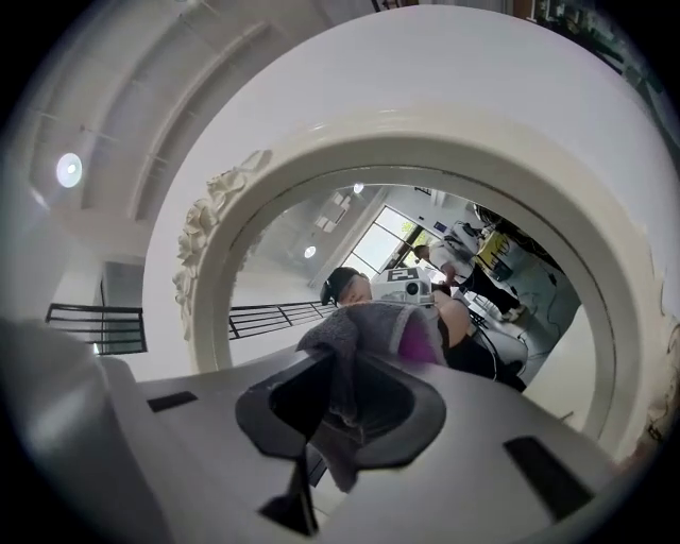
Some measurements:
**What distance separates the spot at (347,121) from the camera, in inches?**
The camera is 3.9 in from the spot at (347,121).

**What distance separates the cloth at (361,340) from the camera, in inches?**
The camera is 4.0 in from the cloth at (361,340).

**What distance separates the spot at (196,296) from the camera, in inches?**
The camera is 7.3 in from the spot at (196,296).

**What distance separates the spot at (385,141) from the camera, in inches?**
The camera is 3.6 in from the spot at (385,141).

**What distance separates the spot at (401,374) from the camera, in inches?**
The camera is 2.8 in from the spot at (401,374).

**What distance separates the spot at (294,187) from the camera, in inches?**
The camera is 6.4 in from the spot at (294,187).

